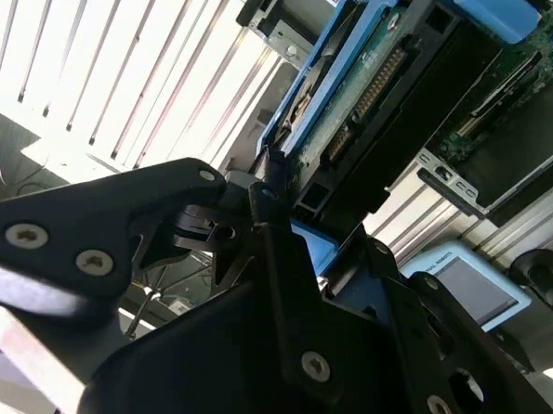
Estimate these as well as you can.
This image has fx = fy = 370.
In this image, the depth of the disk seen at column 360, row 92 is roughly 11 cm.
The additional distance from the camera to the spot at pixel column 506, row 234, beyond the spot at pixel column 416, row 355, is 54 cm.
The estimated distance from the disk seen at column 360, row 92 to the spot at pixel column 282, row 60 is 43 cm.
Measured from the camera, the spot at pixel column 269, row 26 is 34 cm away.
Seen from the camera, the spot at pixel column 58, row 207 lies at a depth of 8 cm.
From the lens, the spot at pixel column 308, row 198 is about 13 cm away.
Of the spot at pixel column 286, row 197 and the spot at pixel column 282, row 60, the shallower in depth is the spot at pixel column 286, row 197.
